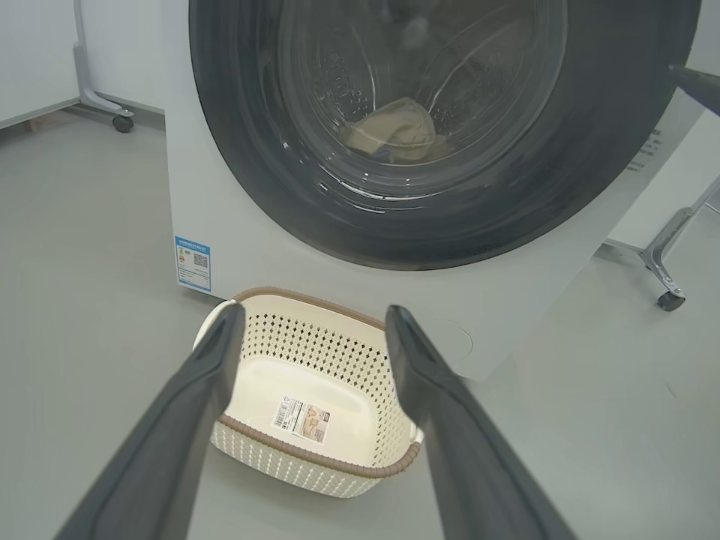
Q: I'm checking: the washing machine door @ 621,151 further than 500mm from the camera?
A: No
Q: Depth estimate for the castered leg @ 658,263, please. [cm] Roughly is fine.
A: 124
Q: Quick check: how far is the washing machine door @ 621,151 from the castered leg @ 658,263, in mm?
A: 1090
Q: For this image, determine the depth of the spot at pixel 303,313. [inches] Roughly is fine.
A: 23
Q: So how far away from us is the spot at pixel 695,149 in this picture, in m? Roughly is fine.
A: 1.07
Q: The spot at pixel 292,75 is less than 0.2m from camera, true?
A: No
